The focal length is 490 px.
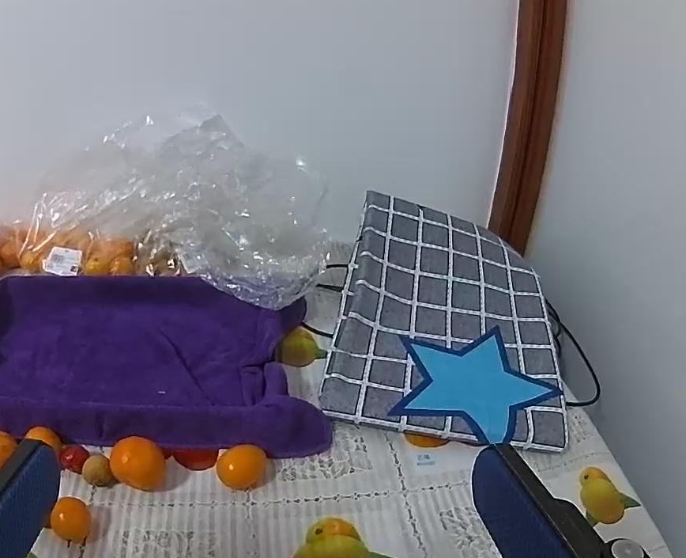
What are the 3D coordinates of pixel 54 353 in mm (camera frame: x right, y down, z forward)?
(-298, 76, 438)

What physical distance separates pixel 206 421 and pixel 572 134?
598mm

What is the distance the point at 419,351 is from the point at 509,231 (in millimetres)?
365

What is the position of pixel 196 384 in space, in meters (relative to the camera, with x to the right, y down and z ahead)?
(-0.134, 0.097, 0.429)

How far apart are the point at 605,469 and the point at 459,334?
214mm

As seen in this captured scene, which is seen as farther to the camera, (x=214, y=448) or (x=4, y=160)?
(x=4, y=160)

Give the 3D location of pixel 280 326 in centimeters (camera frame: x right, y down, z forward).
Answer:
(-6.5, 5.0, 50.8)

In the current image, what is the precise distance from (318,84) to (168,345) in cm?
40.4

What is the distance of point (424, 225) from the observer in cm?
61.2

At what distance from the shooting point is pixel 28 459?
3.27 inches

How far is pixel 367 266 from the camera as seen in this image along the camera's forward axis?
548mm

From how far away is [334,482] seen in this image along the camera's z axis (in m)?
0.365

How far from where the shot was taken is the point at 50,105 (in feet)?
1.843

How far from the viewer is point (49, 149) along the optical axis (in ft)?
1.941

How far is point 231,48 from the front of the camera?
589mm

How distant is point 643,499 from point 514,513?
0.533 m

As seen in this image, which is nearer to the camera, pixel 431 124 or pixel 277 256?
pixel 277 256

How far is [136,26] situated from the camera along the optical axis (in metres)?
0.542

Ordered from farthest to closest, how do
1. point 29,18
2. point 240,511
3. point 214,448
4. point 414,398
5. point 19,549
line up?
point 29,18
point 414,398
point 214,448
point 240,511
point 19,549

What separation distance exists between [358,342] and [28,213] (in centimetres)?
48.4

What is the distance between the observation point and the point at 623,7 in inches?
18.57

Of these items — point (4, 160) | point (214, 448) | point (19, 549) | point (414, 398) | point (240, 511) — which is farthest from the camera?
point (4, 160)
